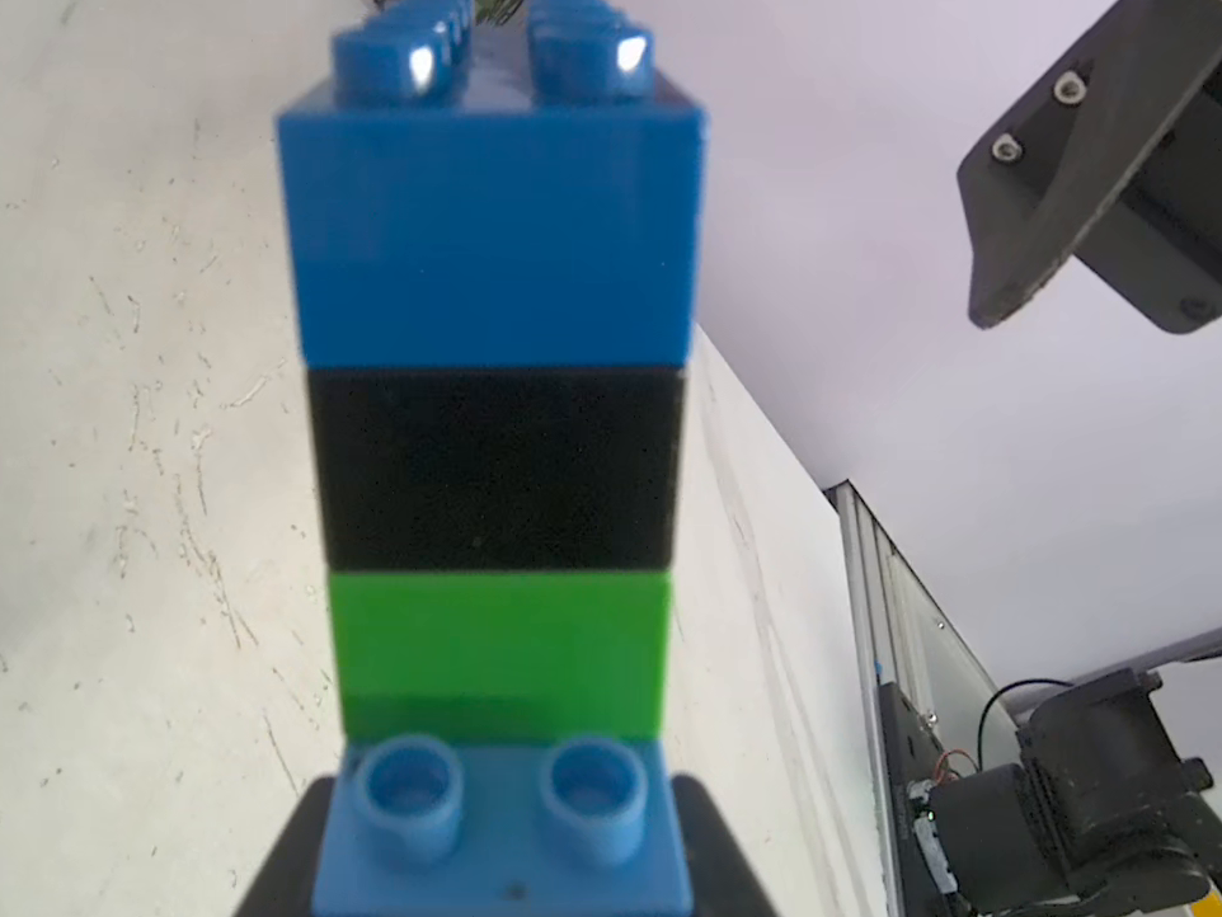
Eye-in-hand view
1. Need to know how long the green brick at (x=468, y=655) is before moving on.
31 mm
